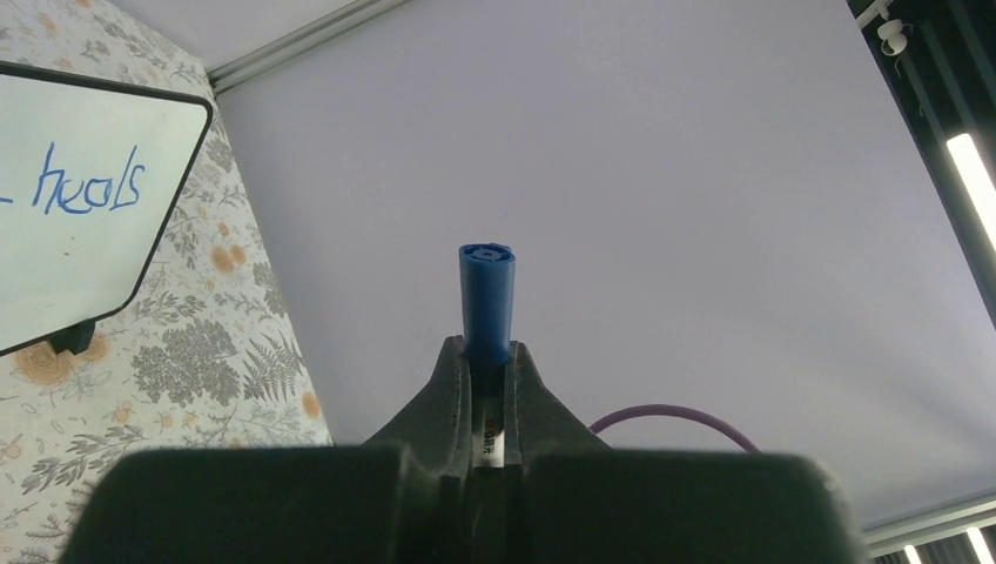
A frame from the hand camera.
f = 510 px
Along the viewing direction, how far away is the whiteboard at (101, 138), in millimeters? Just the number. 319
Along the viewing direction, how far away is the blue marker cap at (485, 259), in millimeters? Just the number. 105
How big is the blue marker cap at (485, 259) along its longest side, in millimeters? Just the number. 34
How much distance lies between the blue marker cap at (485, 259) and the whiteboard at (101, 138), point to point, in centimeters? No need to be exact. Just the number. 34
